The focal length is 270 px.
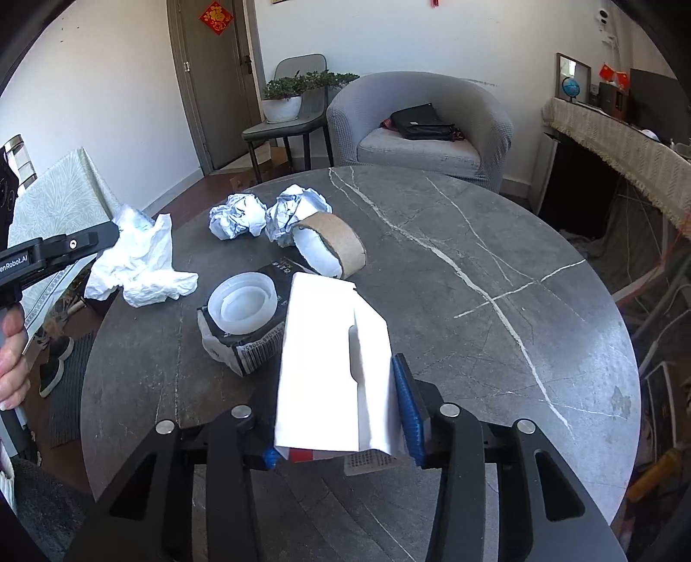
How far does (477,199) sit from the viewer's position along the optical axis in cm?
26.6

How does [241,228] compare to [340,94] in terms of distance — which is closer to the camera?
[241,228]

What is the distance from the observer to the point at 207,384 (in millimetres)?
139

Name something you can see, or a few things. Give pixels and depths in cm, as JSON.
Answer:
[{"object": "grey table", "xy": [475, 303], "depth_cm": 16.6}]

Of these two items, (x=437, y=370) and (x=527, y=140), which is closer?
(x=437, y=370)

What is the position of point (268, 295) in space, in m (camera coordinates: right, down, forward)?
(-0.042, 0.002, 0.142)

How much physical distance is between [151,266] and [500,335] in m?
0.251

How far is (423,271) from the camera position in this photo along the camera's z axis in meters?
0.191

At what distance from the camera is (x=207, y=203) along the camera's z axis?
155.7 centimetres

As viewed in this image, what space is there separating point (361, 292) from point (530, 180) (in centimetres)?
165.7

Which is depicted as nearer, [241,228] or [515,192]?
[241,228]

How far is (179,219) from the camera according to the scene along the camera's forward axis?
4.823 ft

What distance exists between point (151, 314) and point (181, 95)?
2.407 m

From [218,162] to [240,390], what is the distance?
259.2 centimetres

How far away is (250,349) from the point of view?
0.125 metres

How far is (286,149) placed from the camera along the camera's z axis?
5.035ft

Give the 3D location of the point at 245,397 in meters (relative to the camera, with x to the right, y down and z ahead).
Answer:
(-0.056, 0.059, 0.134)

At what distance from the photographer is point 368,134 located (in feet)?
3.346
